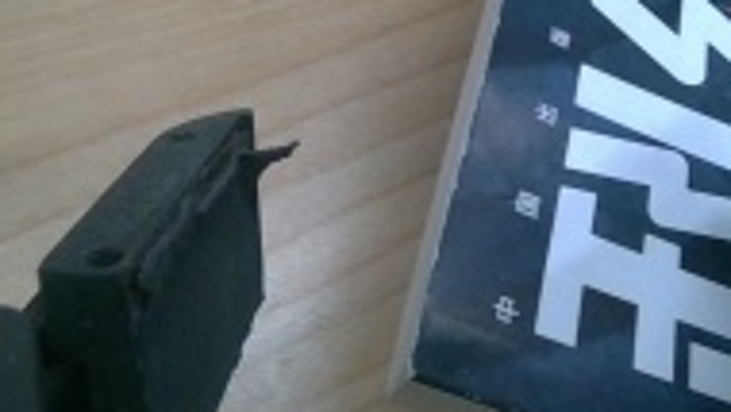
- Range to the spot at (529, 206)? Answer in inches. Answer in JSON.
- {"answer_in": 3.8}
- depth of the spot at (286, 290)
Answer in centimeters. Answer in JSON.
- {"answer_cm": 14.2}
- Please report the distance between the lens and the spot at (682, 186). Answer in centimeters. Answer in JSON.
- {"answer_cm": 10.4}
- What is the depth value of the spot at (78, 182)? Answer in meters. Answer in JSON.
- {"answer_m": 0.140}
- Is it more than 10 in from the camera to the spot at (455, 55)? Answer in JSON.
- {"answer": false}
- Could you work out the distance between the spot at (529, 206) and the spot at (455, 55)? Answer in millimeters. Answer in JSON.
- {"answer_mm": 84}
